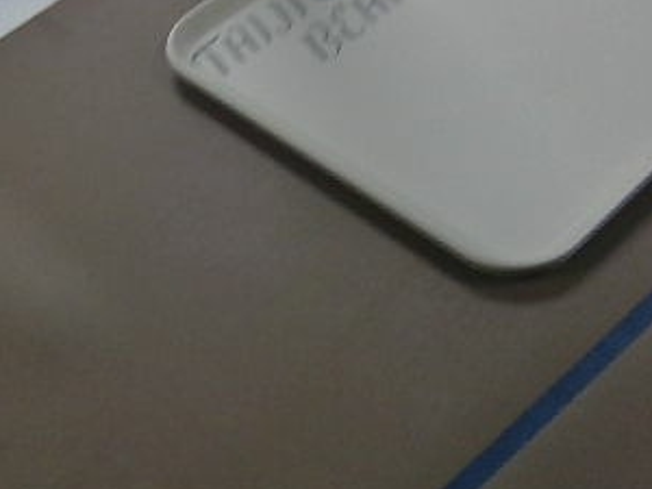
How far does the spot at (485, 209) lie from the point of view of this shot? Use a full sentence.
Judging by eye, the spot at (485, 209) is 45.7 centimetres from the camera.
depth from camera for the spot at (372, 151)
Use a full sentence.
The z-distance from the camera to the spot at (372, 151) is 48.3 centimetres.
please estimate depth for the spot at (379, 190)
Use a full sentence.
The camera depth at the spot at (379, 190) is 47.1 centimetres.
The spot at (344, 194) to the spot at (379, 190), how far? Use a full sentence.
The distance from the spot at (344, 194) to the spot at (379, 190) is 1.6 centimetres.
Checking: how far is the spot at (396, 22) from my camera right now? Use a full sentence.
The spot at (396, 22) sits 53.0 centimetres from the camera.
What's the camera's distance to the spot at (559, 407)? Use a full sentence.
The depth of the spot at (559, 407) is 40.3 centimetres.
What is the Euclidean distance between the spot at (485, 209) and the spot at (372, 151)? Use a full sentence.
Between the spot at (485, 209) and the spot at (372, 151), the distance is 6.2 centimetres.
